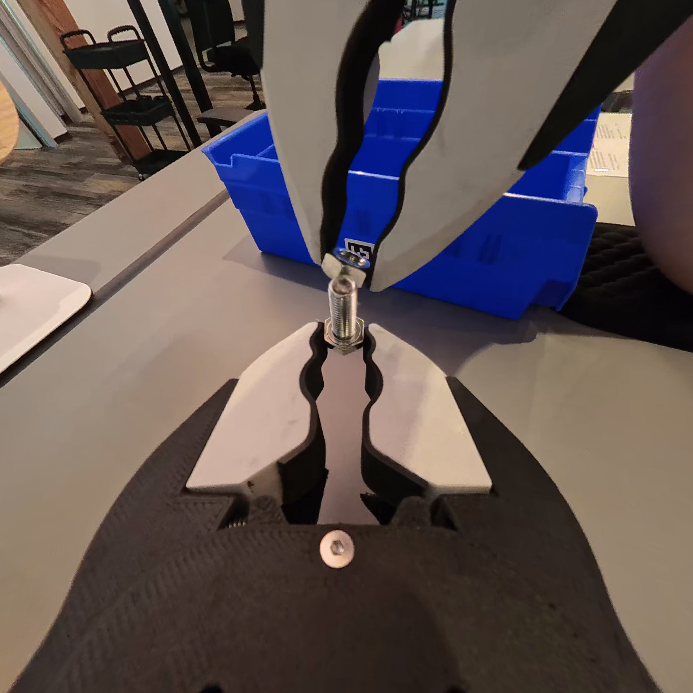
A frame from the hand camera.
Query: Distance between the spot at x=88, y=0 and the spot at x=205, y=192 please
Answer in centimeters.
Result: 525.0 cm
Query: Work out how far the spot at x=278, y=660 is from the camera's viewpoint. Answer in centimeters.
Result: 3.9 cm
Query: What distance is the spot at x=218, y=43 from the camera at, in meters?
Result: 2.076 m
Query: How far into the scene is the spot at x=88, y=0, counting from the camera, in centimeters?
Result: 320.4 cm
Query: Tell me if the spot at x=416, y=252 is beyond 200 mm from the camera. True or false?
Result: false
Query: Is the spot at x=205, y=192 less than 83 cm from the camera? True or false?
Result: true
